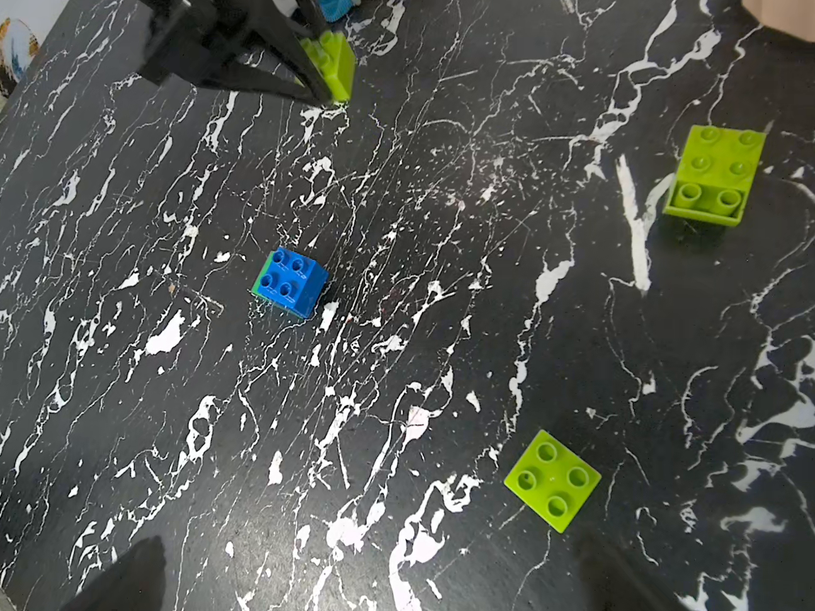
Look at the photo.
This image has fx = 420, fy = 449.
From the wrist camera, does the square lime brick at pixel (552,480) show up left or right of the gripper? Return JSON. Answer: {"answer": "right"}
Should the TCP slide left or right to align with the blue brick at pixel (292,278)? Return JSON. Answer: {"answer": "left"}
what's the forward distance to the blue brick at pixel (292,278) from the fingertips along the approach axis
Answer in millimeters. Return JSON. Answer: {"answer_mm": 203}
How far should I advance the hand so its fingertips are level with the square lime brick at pixel (552,480), in millimeters? Return JSON. Answer: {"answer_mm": 85}
